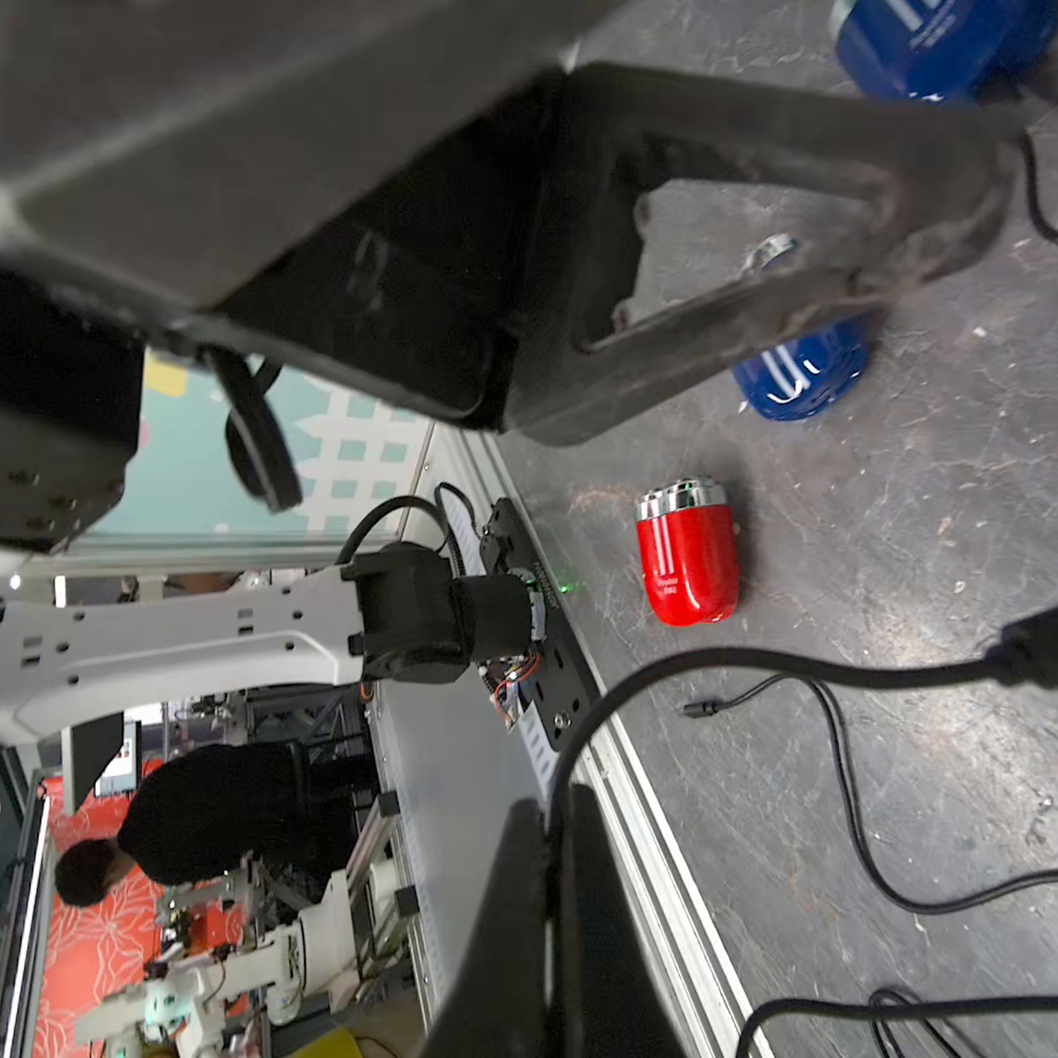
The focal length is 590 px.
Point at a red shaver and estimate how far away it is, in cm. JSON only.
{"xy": [690, 567], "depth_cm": 29.8}
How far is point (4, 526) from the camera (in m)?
0.174
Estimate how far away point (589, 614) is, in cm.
42.9
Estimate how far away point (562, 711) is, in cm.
44.4
